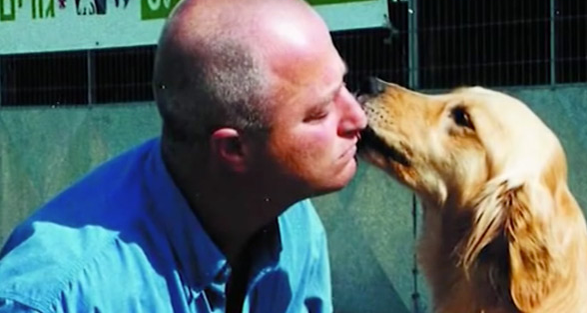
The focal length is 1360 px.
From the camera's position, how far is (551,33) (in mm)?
9480

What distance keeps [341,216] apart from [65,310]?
8475 mm

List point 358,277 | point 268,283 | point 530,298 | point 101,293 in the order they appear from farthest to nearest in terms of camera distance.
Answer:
1. point 358,277
2. point 530,298
3. point 268,283
4. point 101,293

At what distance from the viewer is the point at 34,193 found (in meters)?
12.3

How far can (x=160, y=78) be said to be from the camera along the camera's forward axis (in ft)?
6.96

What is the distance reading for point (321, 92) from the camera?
2165 mm

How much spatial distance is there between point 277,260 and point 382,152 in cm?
248

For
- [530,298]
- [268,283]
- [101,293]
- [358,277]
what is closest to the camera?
[101,293]

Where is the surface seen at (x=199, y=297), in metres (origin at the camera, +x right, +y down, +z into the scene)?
(-0.15, 0.23, 2.21)

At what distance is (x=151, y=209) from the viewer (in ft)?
7.20

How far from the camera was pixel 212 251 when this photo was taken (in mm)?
2200

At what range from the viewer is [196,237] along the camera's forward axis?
7.21 feet

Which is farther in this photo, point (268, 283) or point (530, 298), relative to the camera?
point (530, 298)

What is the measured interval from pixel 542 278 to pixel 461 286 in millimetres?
337

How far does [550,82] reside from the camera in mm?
9508

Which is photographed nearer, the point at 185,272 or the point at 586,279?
the point at 185,272

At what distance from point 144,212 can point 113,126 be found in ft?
31.6

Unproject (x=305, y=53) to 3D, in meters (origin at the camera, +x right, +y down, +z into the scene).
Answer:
(0.02, -0.16, 2.11)

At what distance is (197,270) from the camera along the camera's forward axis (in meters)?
2.19

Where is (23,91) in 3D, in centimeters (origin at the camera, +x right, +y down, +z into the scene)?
(-251, -60, 1267)

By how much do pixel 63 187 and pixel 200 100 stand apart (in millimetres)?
10193

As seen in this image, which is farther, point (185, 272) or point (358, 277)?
point (358, 277)

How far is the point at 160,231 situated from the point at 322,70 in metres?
0.37
